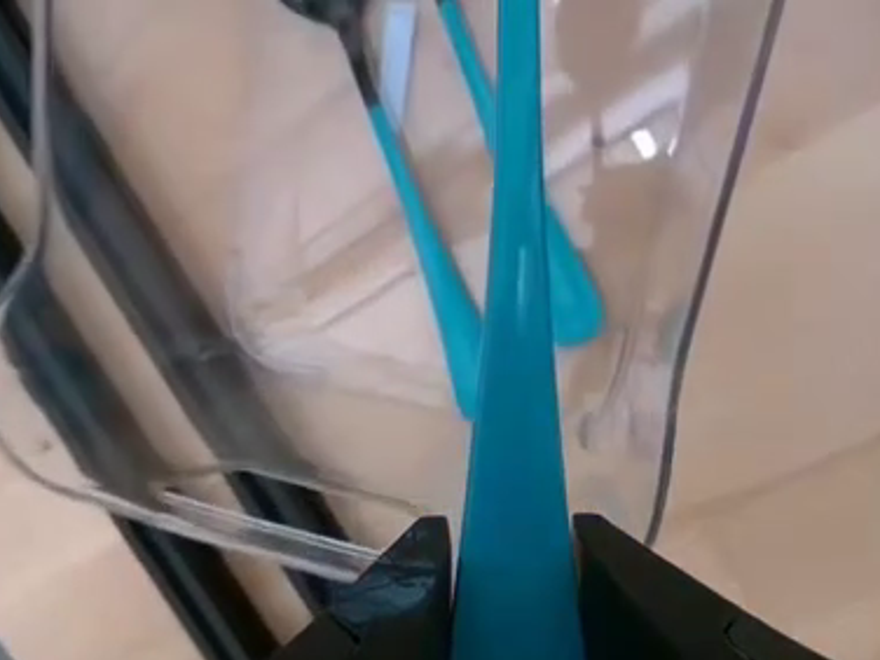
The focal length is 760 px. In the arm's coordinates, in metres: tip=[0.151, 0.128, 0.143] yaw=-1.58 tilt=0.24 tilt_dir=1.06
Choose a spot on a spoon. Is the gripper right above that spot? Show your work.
Spoon: at (506, 352)
Spot straight below the gripper: (495, 560)
Gap right in the picture ≈ 0.002 m
Gap up in the picture ≈ 0.031 m
Picture right, in the arm's axes = (cos(yaw), sin(yaw)) = (cos(-1.58), sin(-1.58)) = (-0.009, -1.000)
Picture up, in the arm's axes = (-sin(yaw), cos(yaw)) = (1.000, -0.009)
Move = gap right * picture right + gap up * picture up = 0.002 * (-0.009, -1.000) + 0.031 * (1.000, -0.009) = (0.031, -0.002) m
Goal = tip + move = (0.151, 0.128) + (0.031, -0.002) = (0.182, 0.126) m
Length of the move = sqrt(0.031^2 + (-0.002)^2) = 0.031 m
Lined up (within 0.02 m)? 0.031 >= 0.02, so no
